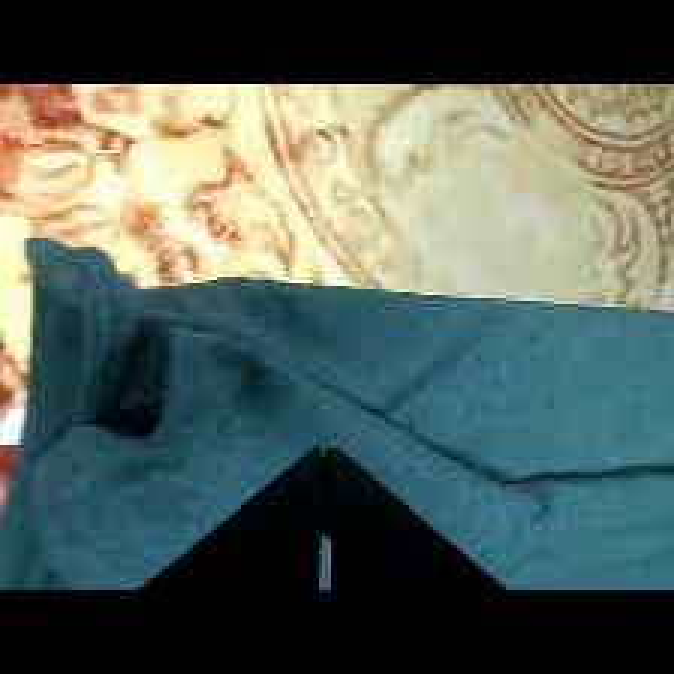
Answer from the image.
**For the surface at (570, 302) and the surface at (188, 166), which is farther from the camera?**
surface at (570, 302)

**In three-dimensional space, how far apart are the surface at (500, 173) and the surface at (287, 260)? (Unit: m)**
0.122

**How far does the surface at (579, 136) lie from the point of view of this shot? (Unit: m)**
0.378

